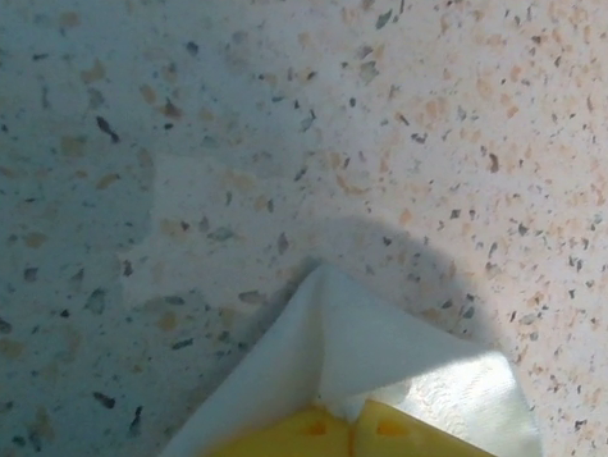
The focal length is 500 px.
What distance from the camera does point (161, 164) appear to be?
0.080 m

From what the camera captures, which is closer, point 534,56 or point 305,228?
point 305,228

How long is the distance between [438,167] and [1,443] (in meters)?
0.088

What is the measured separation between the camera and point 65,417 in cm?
7.7

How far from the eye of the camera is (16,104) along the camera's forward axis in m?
0.071

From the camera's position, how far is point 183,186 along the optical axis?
0.267ft

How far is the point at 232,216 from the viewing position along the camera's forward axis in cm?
8.5

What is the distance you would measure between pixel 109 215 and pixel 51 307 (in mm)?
16

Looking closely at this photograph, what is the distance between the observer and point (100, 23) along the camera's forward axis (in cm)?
7.5

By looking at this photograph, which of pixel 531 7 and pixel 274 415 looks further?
pixel 531 7

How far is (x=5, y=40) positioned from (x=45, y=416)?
53mm

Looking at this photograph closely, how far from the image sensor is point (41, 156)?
0.239 ft

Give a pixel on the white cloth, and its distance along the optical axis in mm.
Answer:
[357,355], 94 mm

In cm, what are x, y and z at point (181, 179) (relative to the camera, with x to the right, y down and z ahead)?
(-1.9, -0.8, 8.1)

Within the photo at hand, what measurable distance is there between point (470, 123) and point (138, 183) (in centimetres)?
6.8

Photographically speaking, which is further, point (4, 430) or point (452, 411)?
point (452, 411)

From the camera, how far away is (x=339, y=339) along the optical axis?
3.64 inches

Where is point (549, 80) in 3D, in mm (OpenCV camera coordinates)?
(58, -35, 114)
